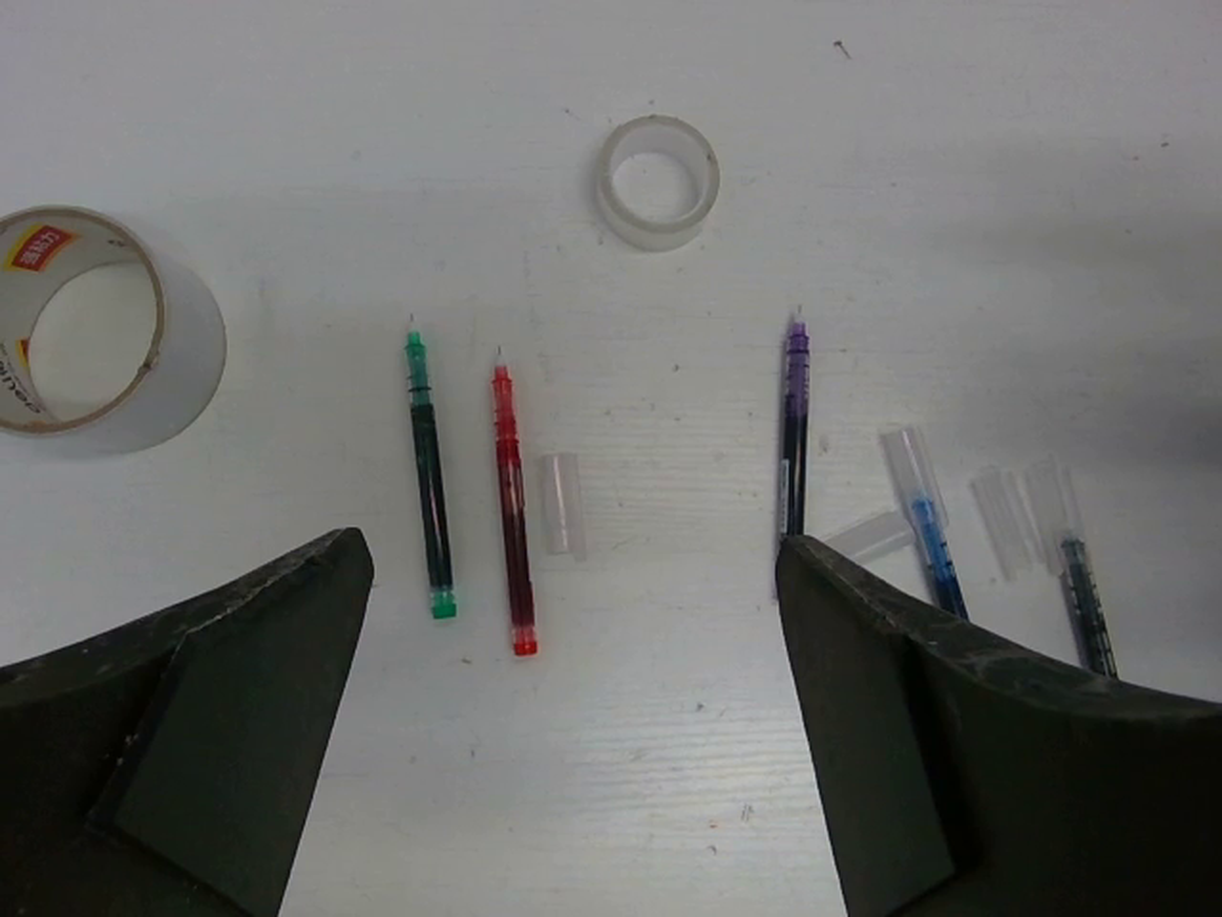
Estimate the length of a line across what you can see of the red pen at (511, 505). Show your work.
Actual span ≈ 12.3 cm
Endpoints: (498, 354), (525, 656)
Span in the image = √((525 − 498)² + (656 − 354)²) = 303 px
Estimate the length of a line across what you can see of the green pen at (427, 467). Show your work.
Actual span ≈ 11.6 cm
Endpoints: (412, 329), (445, 618)
Span in the image = √((445 − 412)² + (618 − 329)²) = 291 px
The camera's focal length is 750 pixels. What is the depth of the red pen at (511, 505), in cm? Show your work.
Depth = focal length × actual span / span in the image = 750 × 12.3 / 303 = 30.4 cm
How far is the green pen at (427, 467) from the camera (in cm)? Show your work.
Depth = focal length × actual span / span in the image = 750 × 11.6 / 291 = 29.9 cm
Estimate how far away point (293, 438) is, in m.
0.30
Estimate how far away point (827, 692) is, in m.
0.12
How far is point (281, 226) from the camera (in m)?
0.31
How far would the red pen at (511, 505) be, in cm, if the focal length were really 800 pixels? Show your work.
Depth = focal length × actual span / span in the image = 800 × 12.3 / 303 = 32.5 cm
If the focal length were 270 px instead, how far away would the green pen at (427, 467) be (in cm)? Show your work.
Depth = focal length × actual span / span in the image = 270 × 11.6 / 291 = 10.8 cm
